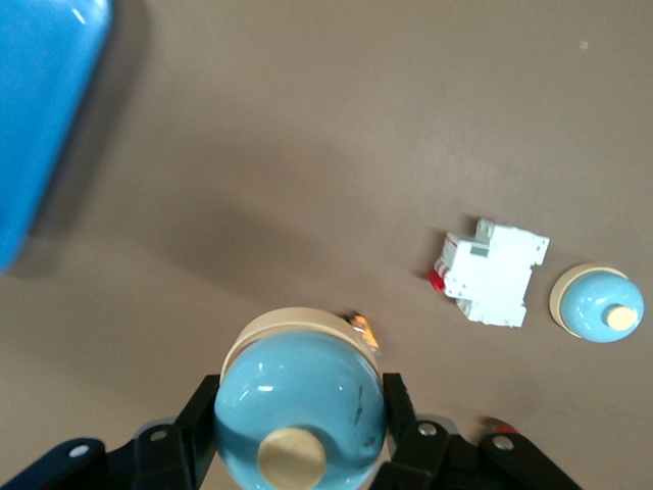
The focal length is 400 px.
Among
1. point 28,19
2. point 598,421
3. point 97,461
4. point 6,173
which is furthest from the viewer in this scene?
point 598,421

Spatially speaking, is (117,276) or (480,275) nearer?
(480,275)

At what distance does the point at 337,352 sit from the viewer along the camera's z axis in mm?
133

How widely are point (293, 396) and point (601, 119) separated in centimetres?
32.3

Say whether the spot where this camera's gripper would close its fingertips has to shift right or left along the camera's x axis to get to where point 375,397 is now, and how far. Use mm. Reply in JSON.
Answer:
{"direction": "right", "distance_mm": 27}

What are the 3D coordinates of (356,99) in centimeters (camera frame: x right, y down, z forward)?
(2.2, -11.4, 30.6)

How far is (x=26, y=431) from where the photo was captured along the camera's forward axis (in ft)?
1.267

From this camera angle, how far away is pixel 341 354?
13.3 centimetres

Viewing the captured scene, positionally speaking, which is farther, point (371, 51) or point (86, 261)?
point (86, 261)

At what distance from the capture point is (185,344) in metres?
0.359

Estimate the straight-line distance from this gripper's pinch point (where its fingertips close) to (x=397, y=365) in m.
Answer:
0.213

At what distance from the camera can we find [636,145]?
308 mm

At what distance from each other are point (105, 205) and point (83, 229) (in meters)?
0.030

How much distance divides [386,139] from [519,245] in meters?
0.130

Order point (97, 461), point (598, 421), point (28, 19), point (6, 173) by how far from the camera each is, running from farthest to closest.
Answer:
point (598, 421), point (6, 173), point (28, 19), point (97, 461)

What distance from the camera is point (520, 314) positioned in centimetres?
30.8

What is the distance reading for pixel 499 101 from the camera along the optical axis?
30.3cm

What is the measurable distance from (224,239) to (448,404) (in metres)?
0.254

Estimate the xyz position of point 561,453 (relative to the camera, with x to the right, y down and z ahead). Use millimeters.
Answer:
(223, 198, 374)

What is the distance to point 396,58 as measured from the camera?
29.9 cm

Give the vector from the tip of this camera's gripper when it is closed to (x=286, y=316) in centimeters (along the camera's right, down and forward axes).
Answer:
(-0.5, -3.3, -1.5)

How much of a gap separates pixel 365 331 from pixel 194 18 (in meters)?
0.277

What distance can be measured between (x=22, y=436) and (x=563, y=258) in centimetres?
53.5

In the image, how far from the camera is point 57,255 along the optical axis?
0.343m

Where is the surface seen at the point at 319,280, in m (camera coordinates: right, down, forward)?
(-0.008, 0.029, 0.341)

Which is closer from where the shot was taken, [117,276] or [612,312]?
[612,312]

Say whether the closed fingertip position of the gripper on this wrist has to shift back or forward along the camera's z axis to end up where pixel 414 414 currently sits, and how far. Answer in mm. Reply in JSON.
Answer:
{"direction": "back", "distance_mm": 42}
